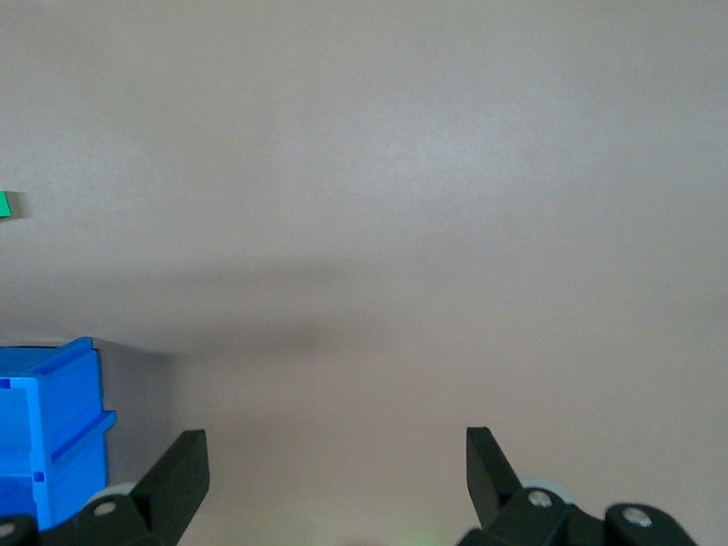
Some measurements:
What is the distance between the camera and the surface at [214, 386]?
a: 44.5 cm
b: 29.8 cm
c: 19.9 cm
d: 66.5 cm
d
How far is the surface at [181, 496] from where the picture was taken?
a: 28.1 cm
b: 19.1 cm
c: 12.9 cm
c
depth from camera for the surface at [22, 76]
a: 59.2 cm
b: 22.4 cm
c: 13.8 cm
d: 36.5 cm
a
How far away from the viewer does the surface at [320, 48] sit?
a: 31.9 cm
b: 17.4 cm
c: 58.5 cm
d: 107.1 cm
c
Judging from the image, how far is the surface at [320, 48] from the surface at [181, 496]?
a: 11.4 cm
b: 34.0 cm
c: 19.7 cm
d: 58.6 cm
d
